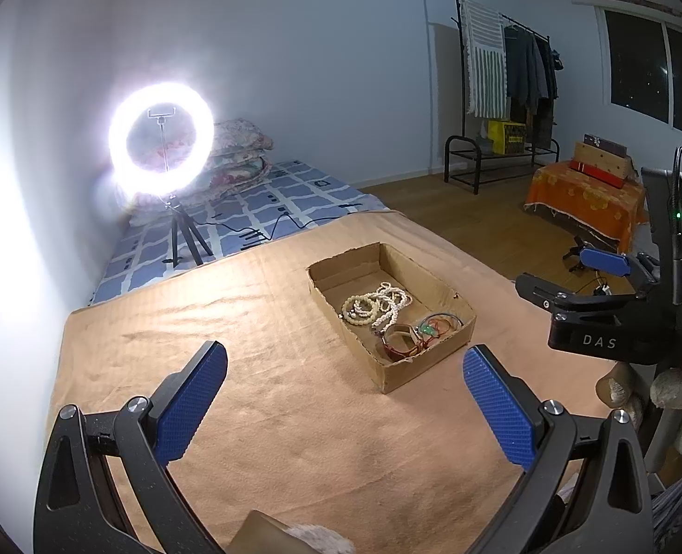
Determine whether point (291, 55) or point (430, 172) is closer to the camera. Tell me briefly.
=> Point (291, 55).
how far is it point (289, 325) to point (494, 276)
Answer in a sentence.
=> It comes to 1.4 feet.
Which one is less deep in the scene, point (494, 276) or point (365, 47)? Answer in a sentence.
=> The closer one is point (494, 276).
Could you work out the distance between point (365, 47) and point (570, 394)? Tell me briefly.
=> 6.9 feet or so.
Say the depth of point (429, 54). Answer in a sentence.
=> It's 5.5 feet away.
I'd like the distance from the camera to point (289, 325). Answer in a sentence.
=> The camera is 1.6 feet from point (289, 325).
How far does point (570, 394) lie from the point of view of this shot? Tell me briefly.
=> Around 1.0 feet.
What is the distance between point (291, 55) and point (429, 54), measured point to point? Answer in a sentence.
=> I'd say 3.7 feet.
